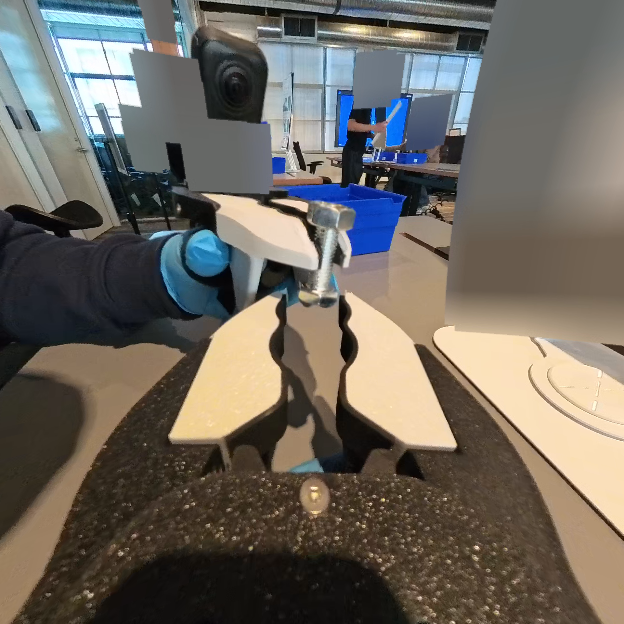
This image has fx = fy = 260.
Going straight from the bolt at (326, 256) to the person at (357, 152) covers 3.108 m.
The distance between the camera and the bolt at (326, 256) comes out to 0.105 m.
Between the person at (357, 152) and the grey table at (388, 277), the more distant from the lens is the person.
The scene depth at the point at (108, 260) is 0.247 m.
When the point at (284, 360) and the silver nut at (319, 297) are compared by distance to the camera, the closer is the silver nut at (319, 297).
The point at (151, 308) appears at a camera distance of 0.259 m.
From where the picture was taken, the point at (567, 398) is about 0.209 m away.
Of the point at (264, 608) and the point at (489, 423), the camera is closer to the point at (264, 608).
